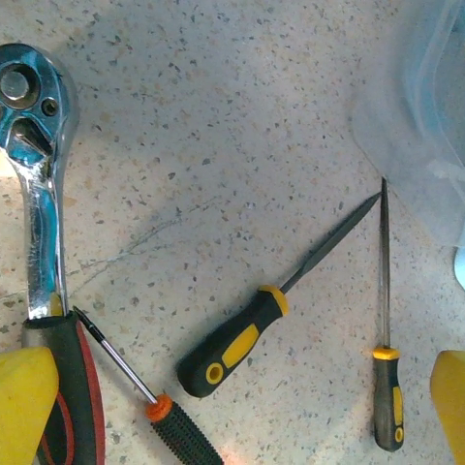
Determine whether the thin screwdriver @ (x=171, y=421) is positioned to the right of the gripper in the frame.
No.
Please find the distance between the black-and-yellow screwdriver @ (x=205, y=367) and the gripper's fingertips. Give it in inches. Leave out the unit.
2.4
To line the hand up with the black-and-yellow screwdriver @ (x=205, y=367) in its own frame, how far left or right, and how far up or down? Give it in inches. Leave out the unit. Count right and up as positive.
[-0.6, -1.7]
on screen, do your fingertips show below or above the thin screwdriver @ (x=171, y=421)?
Above.
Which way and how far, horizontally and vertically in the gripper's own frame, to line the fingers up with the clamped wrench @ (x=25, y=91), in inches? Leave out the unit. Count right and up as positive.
[-2.5, 2.4]
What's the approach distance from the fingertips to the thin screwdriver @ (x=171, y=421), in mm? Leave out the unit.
28
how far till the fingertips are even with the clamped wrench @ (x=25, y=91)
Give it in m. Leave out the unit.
0.046
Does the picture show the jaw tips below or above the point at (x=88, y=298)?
Below.
